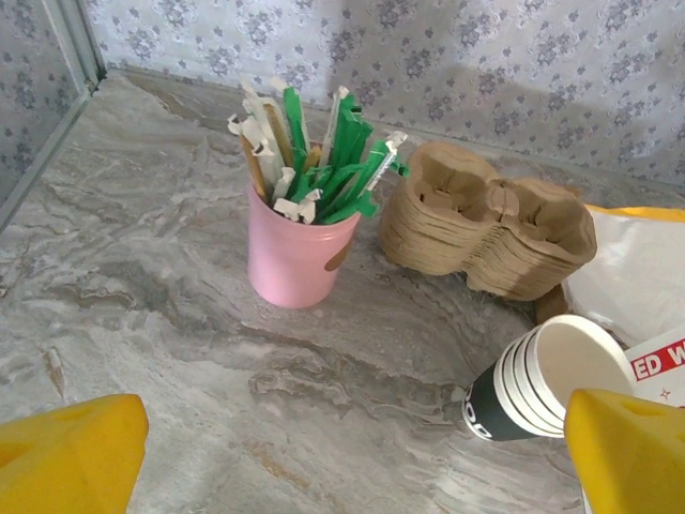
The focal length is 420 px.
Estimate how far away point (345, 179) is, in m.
0.36
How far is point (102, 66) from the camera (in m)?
0.64
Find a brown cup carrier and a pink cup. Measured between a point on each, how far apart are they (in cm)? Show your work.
Brown cup carrier: pixel (519, 235), depth ≈ 41.5 cm
Pink cup: pixel (295, 259), depth ≈ 39.1 cm
Difference in the image plane ≈ 22.0 cm
Depth difference = 41.5 - 39.1 = 2.4 cm
Distance = sqrt(difference in the image plane^2 + depth difference^2) = sqrt(22.0^2 + 2.4^2) = 22.1 cm
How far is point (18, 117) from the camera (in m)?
0.53
